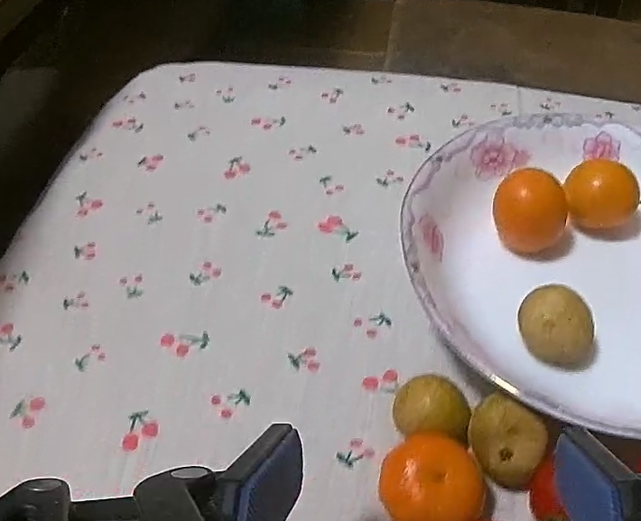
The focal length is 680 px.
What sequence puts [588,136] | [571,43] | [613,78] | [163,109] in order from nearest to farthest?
[588,136] < [163,109] < [613,78] < [571,43]

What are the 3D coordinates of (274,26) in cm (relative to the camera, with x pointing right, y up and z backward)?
(-7.7, 34.8, -96.8)

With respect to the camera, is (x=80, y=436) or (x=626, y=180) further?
(x=626, y=180)

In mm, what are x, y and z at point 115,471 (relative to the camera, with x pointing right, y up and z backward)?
(-73, -72, -220)

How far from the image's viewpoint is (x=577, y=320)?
9.02 inches

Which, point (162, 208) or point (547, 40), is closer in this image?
point (162, 208)

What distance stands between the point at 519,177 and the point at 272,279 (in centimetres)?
11.2

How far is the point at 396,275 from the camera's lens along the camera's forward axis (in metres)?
0.285

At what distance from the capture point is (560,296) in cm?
23.3

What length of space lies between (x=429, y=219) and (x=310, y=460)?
0.357 feet

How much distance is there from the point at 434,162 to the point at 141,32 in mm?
315

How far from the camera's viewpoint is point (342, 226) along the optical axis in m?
0.307

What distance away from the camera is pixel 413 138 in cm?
35.4

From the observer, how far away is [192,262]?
0.956ft

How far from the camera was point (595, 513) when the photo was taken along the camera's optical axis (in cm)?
10.7

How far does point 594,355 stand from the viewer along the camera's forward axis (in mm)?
244

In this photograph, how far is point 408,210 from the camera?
264 millimetres

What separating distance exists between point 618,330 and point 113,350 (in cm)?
20.3

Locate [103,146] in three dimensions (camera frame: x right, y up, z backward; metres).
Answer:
(-0.120, 0.062, -0.353)

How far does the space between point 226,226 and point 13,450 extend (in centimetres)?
13.8

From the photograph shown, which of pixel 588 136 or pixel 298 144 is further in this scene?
pixel 298 144

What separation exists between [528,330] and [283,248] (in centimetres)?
11.5

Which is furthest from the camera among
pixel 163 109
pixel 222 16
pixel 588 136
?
pixel 222 16
